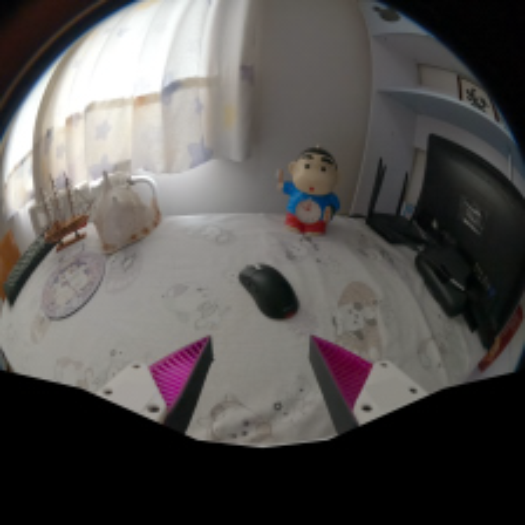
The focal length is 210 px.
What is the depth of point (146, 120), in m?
0.470
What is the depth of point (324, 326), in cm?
31.0
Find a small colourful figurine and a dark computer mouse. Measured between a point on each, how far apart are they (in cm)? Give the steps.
Small colourful figurine: pixel (312, 202), depth ≈ 47.0 cm
Dark computer mouse: pixel (275, 296), depth ≈ 32.2 cm
Difference across the image ≈ 22.1 cm
Depth difference = 47.0 − 32.2 = 14.8 cm
Distance = √(difference across the image² + depth difference²) = √(22.1² + 14.8²) = 26.6 cm
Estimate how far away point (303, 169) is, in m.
0.427
